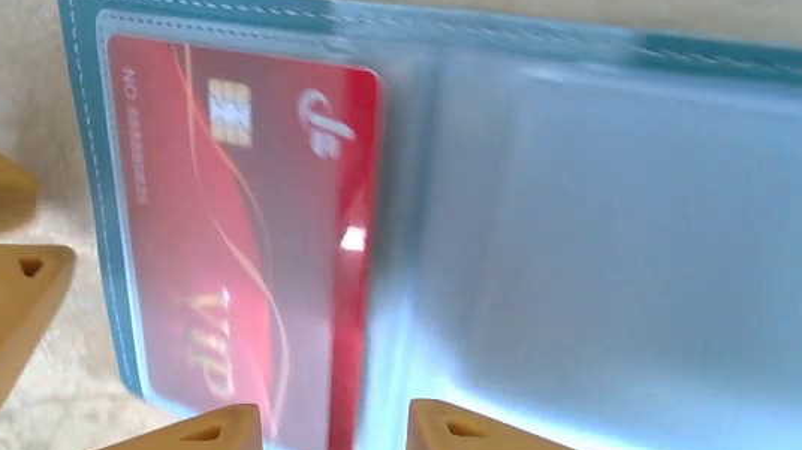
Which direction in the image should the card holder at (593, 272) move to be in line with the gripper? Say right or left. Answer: Left.
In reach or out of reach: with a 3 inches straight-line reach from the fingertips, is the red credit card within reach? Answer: Yep.
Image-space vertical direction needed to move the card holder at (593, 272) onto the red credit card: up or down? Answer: Up.
